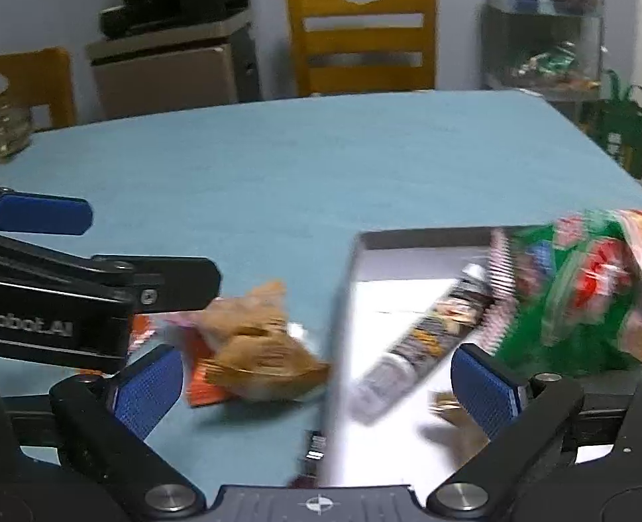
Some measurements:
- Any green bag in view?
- yes
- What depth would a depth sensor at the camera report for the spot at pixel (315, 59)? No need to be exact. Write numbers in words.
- one hundred thirty-nine centimetres
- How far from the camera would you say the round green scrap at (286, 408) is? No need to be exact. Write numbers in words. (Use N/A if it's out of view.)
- N/A
